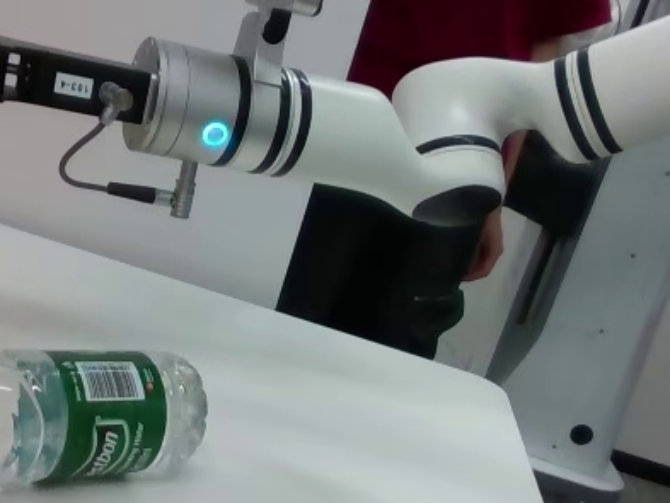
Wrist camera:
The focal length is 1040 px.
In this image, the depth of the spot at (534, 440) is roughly 2.17 meters.
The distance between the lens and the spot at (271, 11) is 0.57 meters.
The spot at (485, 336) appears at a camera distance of 2.27 meters.
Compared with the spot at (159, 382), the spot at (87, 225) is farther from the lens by 0.38 meters.
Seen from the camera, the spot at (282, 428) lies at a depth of 0.62 meters.
